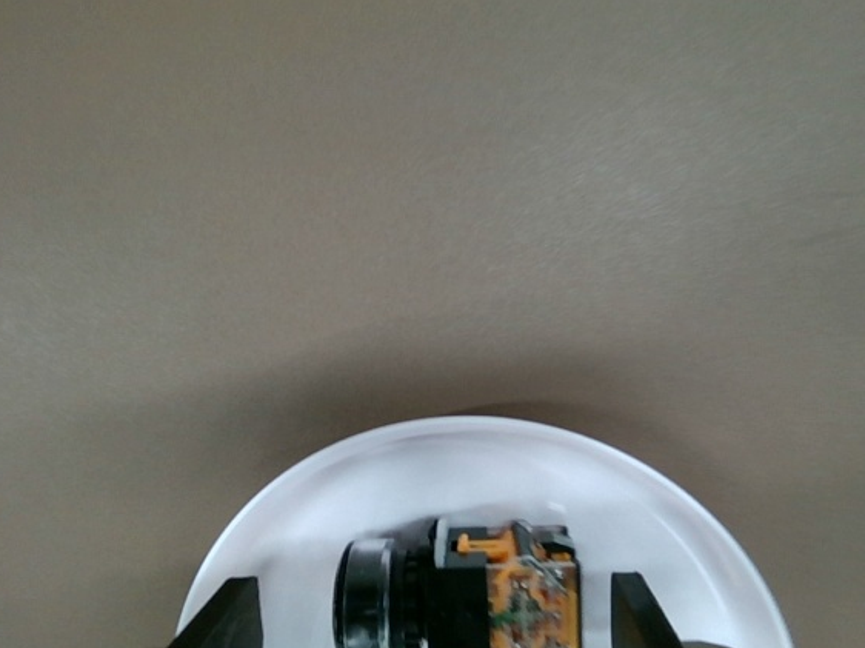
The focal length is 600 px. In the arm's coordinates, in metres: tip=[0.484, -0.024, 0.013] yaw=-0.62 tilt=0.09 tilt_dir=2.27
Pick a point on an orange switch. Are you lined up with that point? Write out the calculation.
Orange switch: pixel (459, 599)
Where the gripper would land: (435, 585)
Offset right in the image ≈ 0.007 m
Offset up in the image ≈ -0.001 m
Image right, in the arm's axes = (cos(yaw), sin(yaw)) = (cos(-0.62), sin(-0.62)) = (0.814, -0.581)
Image up, in the arm's axes = (-sin(yaw), cos(yaw)) = (0.581, 0.814)
Move = offset right * image right + offset up * image up = 0.007 * (0.814, -0.581) + (-0.001) * (0.581, 0.814) = (0.005, -0.005) m
Target = tip + move = (0.484, -0.024) + (0.005, -0.005) = (0.489, -0.029) m
Length of the move = sqrt(0.005^2 + (-0.005)^2) = 0.007 m
Lined up (within 0.02 m)? 0.007 < 0.02, so yes
